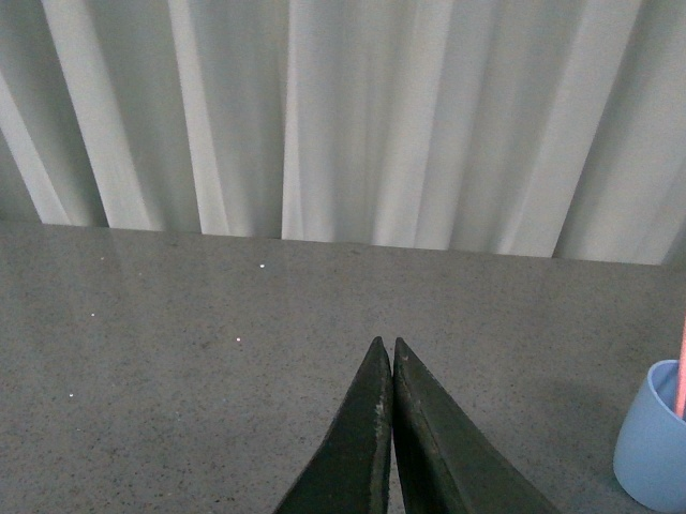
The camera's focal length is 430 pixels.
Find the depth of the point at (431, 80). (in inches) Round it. 21
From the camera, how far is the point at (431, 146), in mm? 586
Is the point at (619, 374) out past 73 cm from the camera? No
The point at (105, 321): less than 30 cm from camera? No
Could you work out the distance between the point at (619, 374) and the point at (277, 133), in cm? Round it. 53
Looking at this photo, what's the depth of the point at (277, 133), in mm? 627
